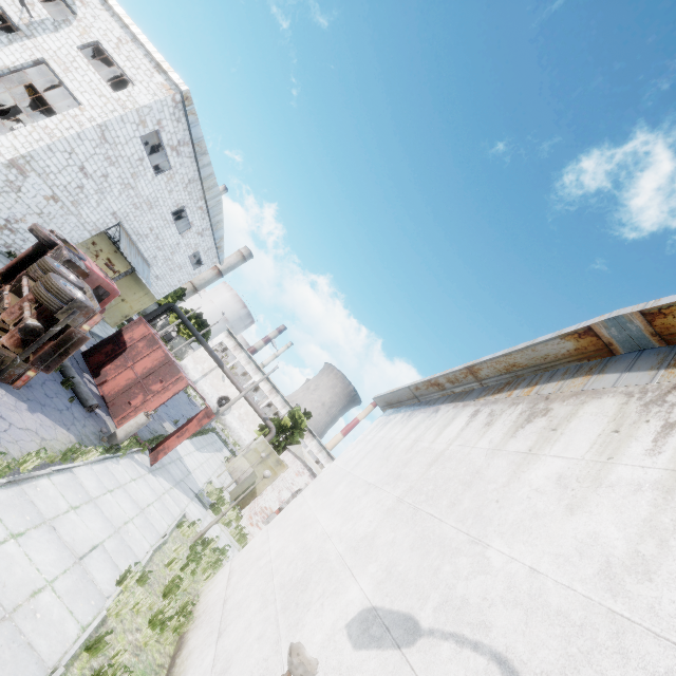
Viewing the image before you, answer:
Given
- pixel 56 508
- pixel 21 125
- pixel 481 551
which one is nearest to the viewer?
pixel 481 551

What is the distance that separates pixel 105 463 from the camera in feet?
34.8

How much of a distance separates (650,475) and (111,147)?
2178 cm

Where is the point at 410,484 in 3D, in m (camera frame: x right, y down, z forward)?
(1.32, 2.68, 6.18)

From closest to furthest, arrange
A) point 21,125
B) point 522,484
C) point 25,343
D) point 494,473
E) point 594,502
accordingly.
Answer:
point 594,502 → point 522,484 → point 494,473 → point 25,343 → point 21,125

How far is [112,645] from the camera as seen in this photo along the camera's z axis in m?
6.01

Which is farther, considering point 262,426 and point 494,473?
point 262,426

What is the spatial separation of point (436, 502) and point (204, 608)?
22.7 feet

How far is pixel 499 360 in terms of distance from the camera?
686cm

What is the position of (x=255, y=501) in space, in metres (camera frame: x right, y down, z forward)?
(-5.33, 10.49, 21.73)

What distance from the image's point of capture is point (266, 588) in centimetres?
669

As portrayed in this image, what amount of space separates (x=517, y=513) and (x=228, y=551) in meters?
14.7

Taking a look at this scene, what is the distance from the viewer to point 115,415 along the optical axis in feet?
45.3

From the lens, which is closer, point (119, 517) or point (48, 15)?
point (119, 517)

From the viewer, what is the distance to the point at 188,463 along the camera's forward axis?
1938cm

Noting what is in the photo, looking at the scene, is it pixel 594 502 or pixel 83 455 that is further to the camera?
pixel 83 455

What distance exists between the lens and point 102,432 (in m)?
12.0

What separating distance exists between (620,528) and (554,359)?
3550mm

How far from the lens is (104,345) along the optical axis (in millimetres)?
16172

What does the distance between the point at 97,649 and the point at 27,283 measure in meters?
10.9

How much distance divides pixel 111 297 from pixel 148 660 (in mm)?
13005

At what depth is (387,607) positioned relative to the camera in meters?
3.99

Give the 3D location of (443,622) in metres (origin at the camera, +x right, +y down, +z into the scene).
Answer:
(1.03, 2.78, 3.31)
